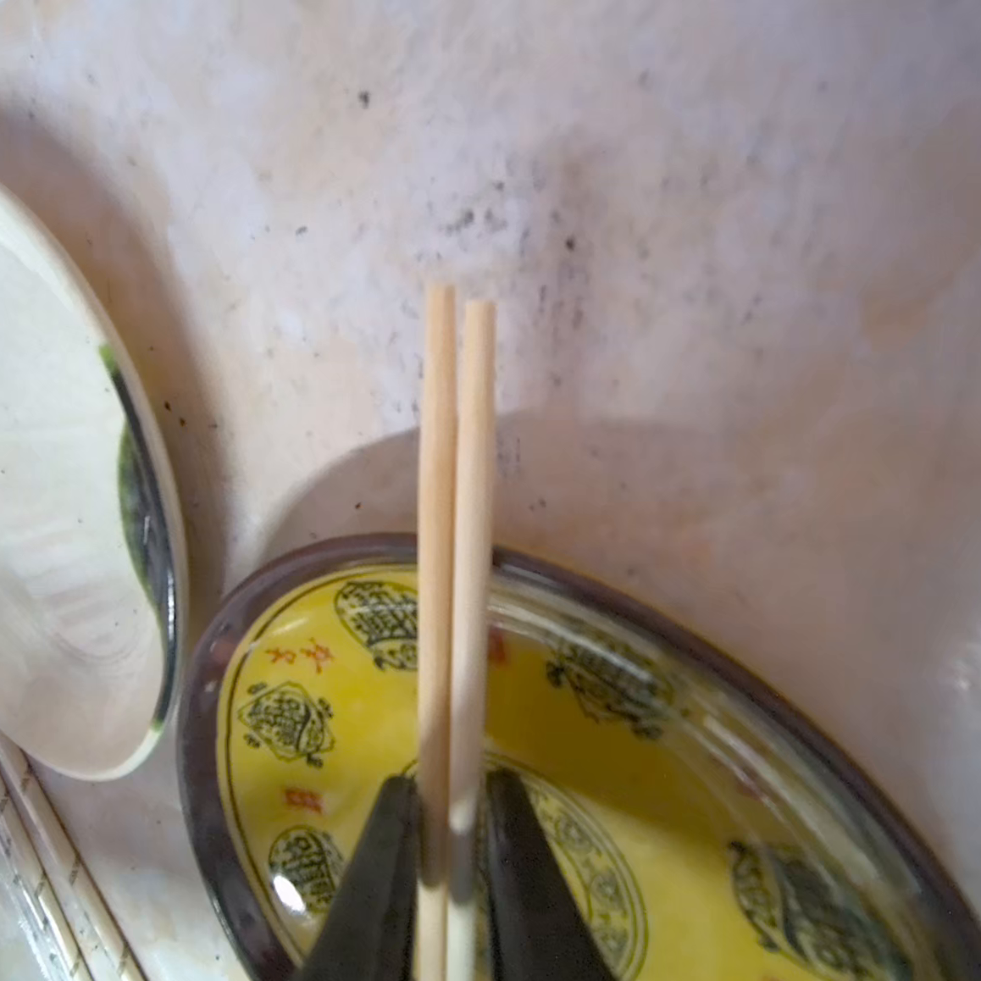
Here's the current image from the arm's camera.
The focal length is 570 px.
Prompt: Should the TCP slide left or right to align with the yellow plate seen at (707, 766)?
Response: right

